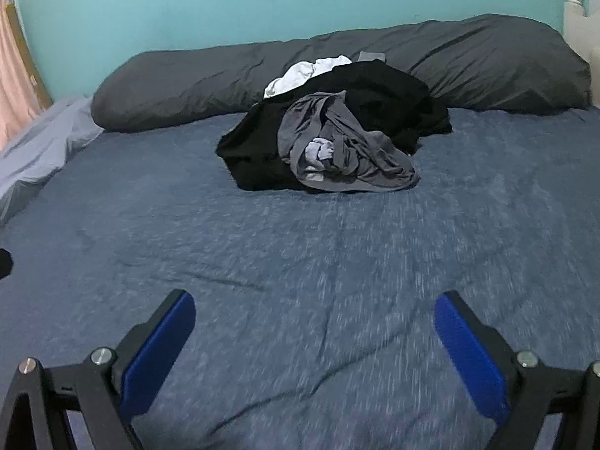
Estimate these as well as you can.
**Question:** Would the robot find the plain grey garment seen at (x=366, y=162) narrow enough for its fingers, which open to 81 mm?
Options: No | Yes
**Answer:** No

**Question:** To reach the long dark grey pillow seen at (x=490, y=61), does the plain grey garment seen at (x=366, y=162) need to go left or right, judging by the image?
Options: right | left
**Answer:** right

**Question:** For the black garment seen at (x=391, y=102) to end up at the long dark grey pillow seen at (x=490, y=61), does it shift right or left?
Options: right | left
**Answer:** right

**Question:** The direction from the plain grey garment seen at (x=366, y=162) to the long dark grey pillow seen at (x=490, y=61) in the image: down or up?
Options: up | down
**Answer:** up

